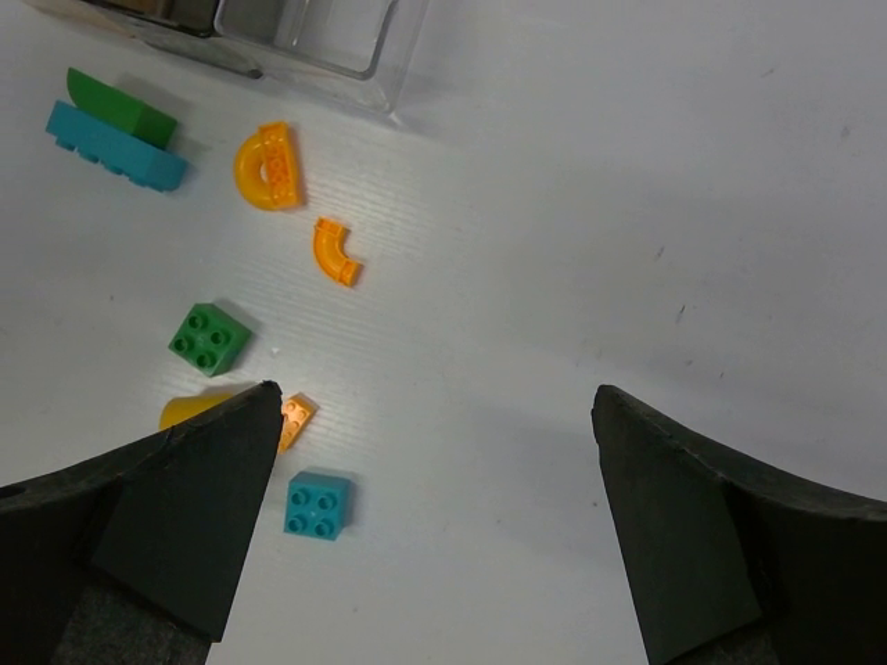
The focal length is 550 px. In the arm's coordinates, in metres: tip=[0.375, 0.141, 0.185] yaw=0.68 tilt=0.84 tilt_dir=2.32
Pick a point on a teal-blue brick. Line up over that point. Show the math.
Teal-blue brick: pixel (319, 499)
Spot straight below the gripper: (472, 349)
Gap right in the picture ≈ -0.086 m
Gap up in the picture ≈ -0.086 m
Picture right, in the arm's axes = (cos(yaw), sin(yaw)) = (cos(0.68), sin(0.68)) = (0.778, 0.629)
Picture up, in the arm's axes = (-sin(yaw), cos(yaw)) = (-0.629, 0.778)
Move = gap right × picture right + gap up × picture up = -0.086 × (0.778, 0.629) + (-0.086) × (-0.629, 0.778) = (-0.013, -0.121) m
Target = tip + move = (0.375, 0.141) + (-0.013, -0.121) = (0.362, 0.020) m
Length of the move = √((-0.013)² + (-0.121)²) = 0.122 m
Lined up already (within 0.02 m)? 0.122 ≥ 0.02, so no
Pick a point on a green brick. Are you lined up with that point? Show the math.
Green brick: pixel (211, 340)
Spot straight below the gripper: (472, 349)
Gap right in the picture ≈ -0.148 m
Gap up in the picture ≈ 0.006 m
Picture right, in the arm's axes = (cos(yaw), sin(yaw)) = (cos(0.68), sin(0.68)) = (0.778, 0.629)
Picture up, in the arm's axes = (-sin(yaw), cos(yaw)) = (-0.629, 0.778)
Move = gap right × picture right + gap up × picture up = -0.148 × (0.778, 0.629) + 0.006 × (-0.629, 0.778) = (-0.119, -0.088) m
Target = tip + move = (0.375, 0.141) + (-0.119, -0.088) = (0.256, 0.053) m
Length of the move = √((-0.119)² + (-0.088)²) = 0.148 m
Lined up (within 0.02 m)? 0.148 ≥ 0.02, so no
